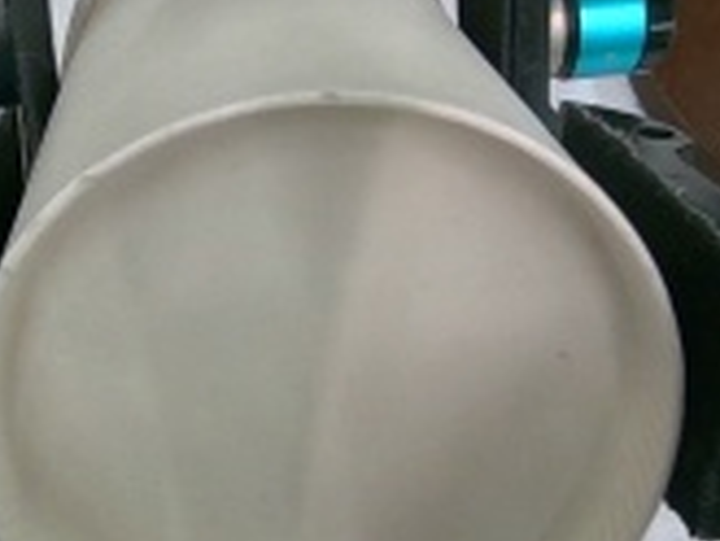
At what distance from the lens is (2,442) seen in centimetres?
7.1

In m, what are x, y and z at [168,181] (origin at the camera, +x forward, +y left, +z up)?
(0.064, 0.013, 0.006)

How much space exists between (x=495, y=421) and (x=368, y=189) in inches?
0.87

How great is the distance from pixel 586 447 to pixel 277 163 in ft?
0.112

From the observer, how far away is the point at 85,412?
2.81 inches

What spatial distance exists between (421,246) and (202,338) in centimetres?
1.7

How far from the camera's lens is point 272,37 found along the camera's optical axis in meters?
0.073

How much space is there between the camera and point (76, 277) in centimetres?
6.6

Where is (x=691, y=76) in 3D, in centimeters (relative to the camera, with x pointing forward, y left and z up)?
(25.9, -8.4, 5.1)

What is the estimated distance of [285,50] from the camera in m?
0.070

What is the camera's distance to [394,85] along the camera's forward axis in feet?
0.214

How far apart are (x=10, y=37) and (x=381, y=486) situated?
0.235 ft

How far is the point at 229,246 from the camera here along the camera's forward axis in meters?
0.067

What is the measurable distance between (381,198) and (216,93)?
14 millimetres

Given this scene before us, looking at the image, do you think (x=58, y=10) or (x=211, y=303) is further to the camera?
(x=58, y=10)

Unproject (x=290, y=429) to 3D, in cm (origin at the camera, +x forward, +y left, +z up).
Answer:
(7.4, 0.6, -1.2)

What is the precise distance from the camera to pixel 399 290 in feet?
0.229

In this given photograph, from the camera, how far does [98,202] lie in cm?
6.3

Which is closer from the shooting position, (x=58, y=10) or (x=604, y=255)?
(x=604, y=255)

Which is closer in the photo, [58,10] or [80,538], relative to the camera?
[80,538]
